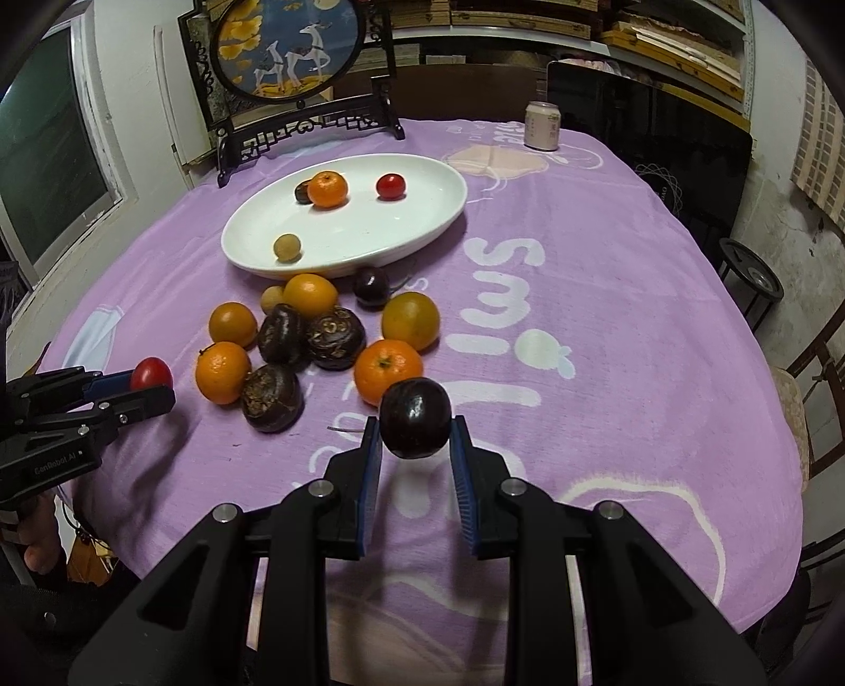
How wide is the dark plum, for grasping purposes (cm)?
2.6cm
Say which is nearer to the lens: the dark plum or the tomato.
The dark plum
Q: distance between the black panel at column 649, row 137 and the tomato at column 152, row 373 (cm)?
280.5cm
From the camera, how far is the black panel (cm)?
156.1cm
